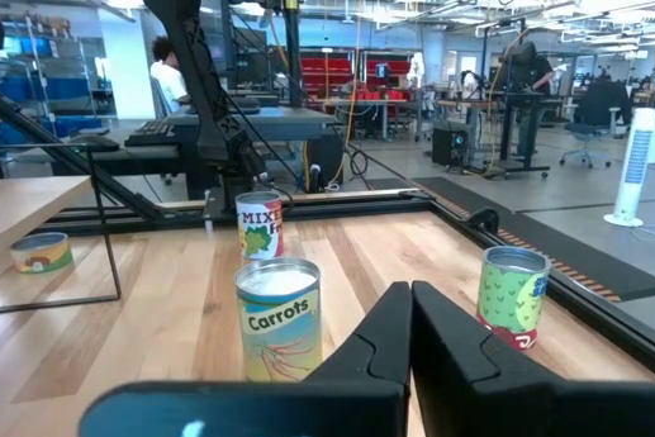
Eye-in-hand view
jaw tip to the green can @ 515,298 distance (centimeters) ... 30.4
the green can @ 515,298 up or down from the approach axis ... down
